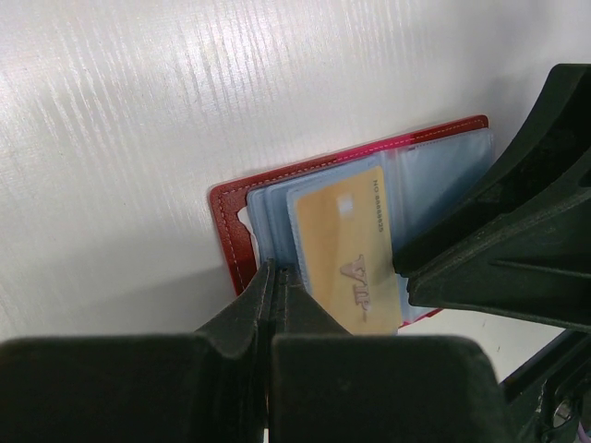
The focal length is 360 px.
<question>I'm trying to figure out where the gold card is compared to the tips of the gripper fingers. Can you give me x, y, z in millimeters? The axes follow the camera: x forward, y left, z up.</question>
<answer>(6, -26, 21)</answer>
